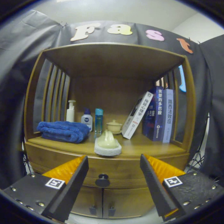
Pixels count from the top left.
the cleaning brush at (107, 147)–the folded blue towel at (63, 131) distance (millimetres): 166
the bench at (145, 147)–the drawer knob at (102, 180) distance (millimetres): 195
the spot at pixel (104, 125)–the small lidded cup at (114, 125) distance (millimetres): 121
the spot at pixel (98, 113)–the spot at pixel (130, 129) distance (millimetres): 187
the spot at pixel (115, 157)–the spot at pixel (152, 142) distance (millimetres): 206
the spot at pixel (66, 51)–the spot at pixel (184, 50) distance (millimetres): 1071
